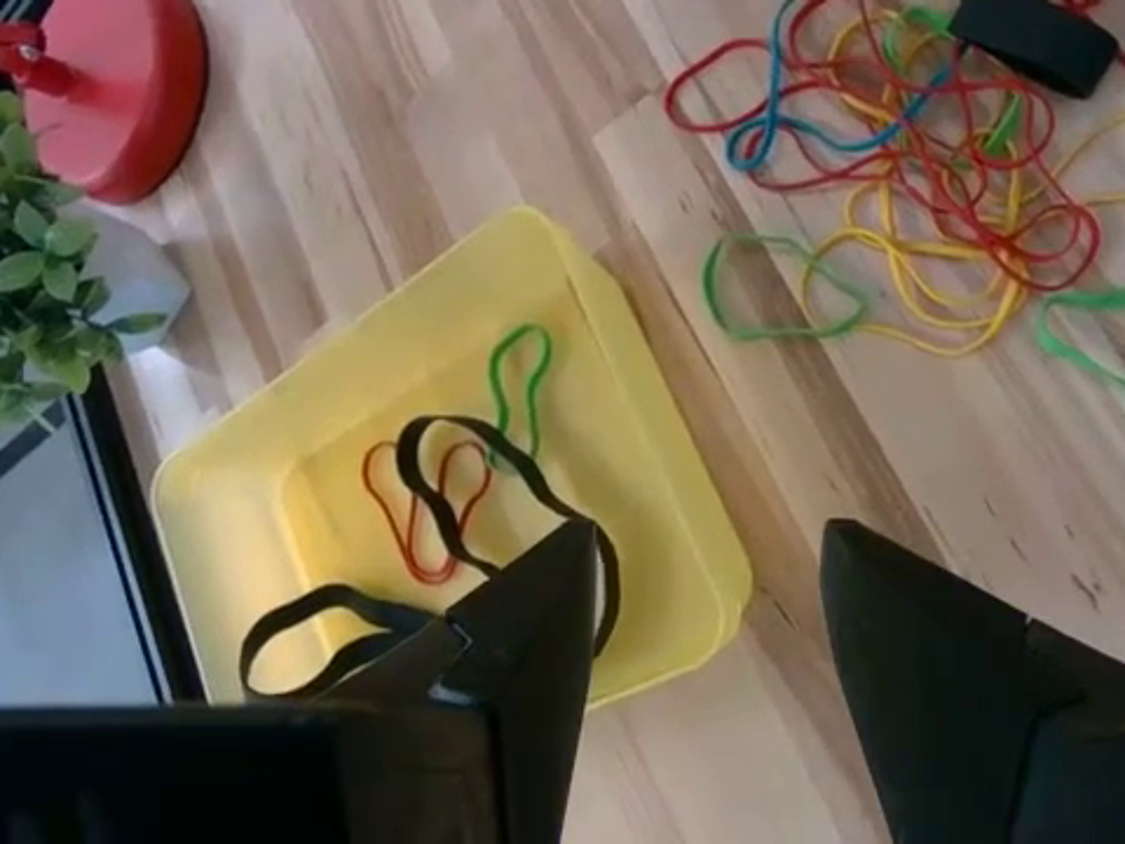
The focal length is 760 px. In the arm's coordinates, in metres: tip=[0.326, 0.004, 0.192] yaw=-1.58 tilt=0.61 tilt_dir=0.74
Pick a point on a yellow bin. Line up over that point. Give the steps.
Yellow bin: pixel (251, 507)
Where the gripper would land: (909, 516)
Offset right in the picture ≈ -0.344 m
Offset up in the picture ≈ 0.000 m
Picture right, in the arm's axes = (cos(yaw), sin(yaw)) = (cos(-1.58), sin(-1.58)) = (-0.009, -1.000)
Picture up, in the arm's axes = (-sin(yaw), cos(yaw)) = (1.000, -0.009)
Move = offset right × picture right + offset up × picture up = -0.344 × (-0.009, -1.000) + 0.000 × (1.000, -0.009) = (0.003, 0.344) m
New position = tip + move = (0.326, 0.004) + (0.003, 0.344) = (0.329, 0.348) m
Distance to move = √(0.003² + 0.344²) = 0.344 m
Lined up before moving (within 0.02 m)? 0.344 ≥ 0.02, so no
